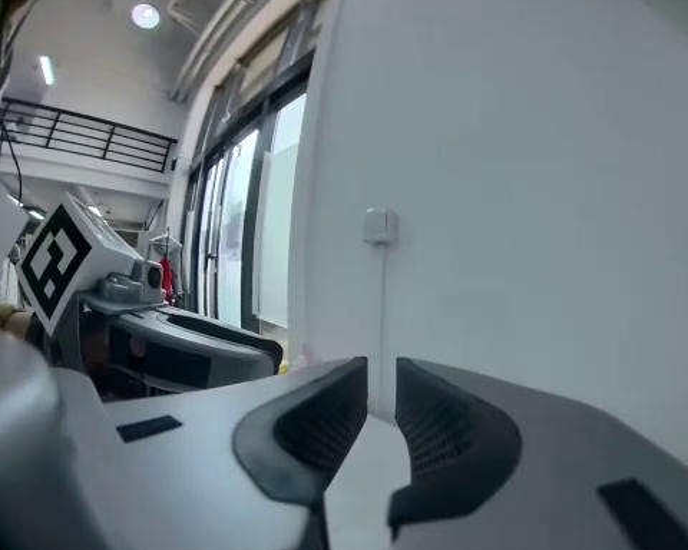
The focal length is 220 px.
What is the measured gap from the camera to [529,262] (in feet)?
1.12

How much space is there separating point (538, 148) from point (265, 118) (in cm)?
200.3

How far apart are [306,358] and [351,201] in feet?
1.50

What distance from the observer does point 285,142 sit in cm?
151.0

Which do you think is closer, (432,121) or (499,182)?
(499,182)

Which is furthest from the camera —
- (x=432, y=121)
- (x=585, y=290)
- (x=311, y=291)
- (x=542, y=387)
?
(x=311, y=291)

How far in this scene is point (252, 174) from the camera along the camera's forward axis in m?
1.62

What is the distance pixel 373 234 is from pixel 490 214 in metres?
0.30

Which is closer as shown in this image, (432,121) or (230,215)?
(432,121)

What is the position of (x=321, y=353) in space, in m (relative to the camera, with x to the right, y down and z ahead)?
(-0.079, 0.263, 0.727)

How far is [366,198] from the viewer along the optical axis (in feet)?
1.99

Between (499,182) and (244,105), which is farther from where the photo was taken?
(244,105)

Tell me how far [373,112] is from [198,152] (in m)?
3.61

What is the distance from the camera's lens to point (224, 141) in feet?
7.03

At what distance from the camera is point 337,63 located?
2.344ft

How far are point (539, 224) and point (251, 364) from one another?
517 millimetres

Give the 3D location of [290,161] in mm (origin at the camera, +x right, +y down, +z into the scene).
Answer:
(-412, -808, 1445)

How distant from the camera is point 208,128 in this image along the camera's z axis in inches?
110.36

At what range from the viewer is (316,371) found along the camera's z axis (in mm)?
94

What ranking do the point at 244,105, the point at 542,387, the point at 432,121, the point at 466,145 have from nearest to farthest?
the point at 542,387 → the point at 466,145 → the point at 432,121 → the point at 244,105

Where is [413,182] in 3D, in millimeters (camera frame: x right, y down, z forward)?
(176, -242, 509)

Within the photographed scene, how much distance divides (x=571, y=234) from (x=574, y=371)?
0.29 m

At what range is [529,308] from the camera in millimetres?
341
